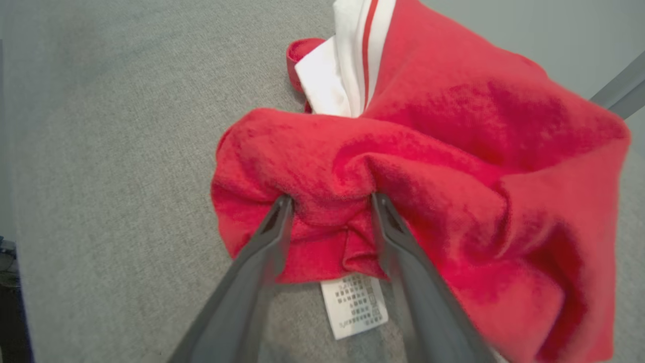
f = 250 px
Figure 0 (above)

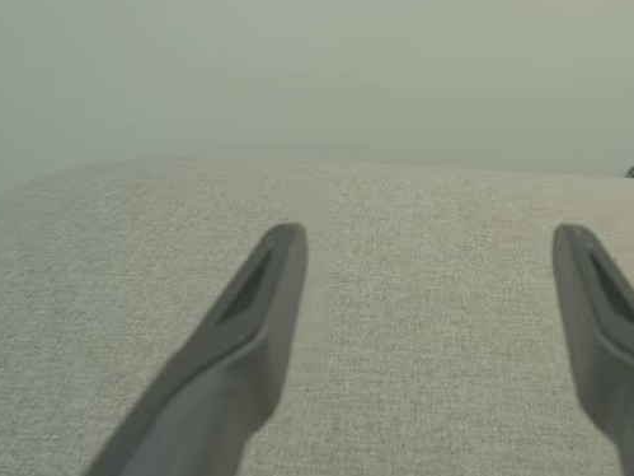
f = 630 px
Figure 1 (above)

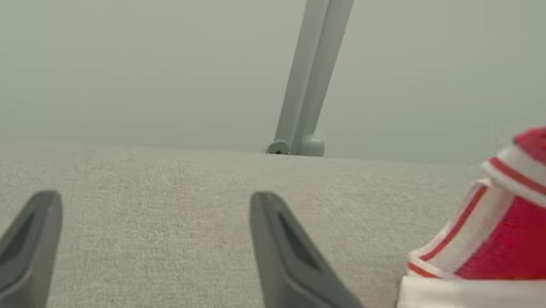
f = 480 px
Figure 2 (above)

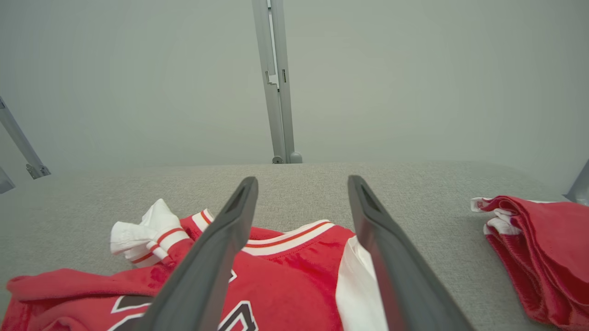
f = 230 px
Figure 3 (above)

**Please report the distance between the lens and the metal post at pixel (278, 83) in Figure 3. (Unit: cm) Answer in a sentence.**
The metal post at pixel (278, 83) in Figure 3 sits about 65.0 cm away.

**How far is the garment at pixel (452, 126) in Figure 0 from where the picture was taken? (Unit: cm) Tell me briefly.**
Roughly 10.7 cm.

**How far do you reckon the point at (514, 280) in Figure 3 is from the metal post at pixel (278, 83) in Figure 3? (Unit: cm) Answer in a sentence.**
I get 61.7 cm.

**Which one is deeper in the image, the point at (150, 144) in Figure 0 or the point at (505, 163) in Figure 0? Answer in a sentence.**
That's the point at (150, 144) in Figure 0.

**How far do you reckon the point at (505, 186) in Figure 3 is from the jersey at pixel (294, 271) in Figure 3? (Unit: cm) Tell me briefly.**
Looks like 35.3 cm.

